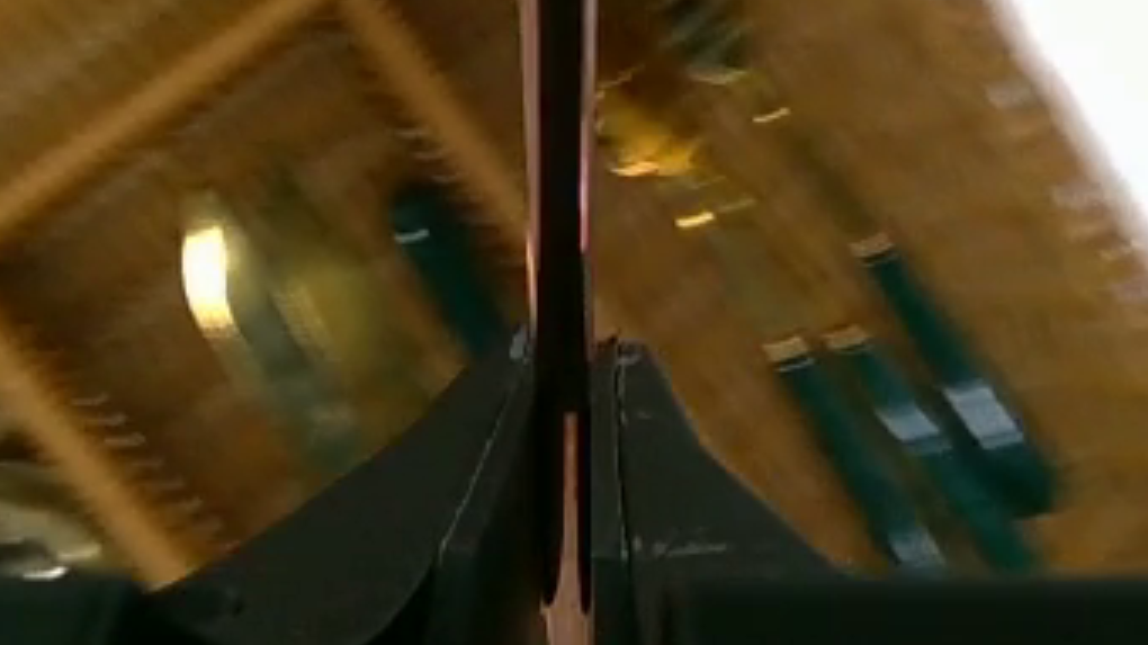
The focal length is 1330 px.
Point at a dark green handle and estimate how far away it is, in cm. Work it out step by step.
Position in the image: (990, 430)
Endpoints: (862, 248), (1044, 512)
Size in pixels = √((1044 − 862)² + (512 − 248)²) = 321 px
True size ≈ 8.2 cm
Distance from the camera = focal length × true size ÷ size in pixels = 1330 × 8.2 ÷ 321 = 34.0 cm
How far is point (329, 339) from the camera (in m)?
0.281
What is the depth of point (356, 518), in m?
0.091
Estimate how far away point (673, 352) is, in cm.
30.6
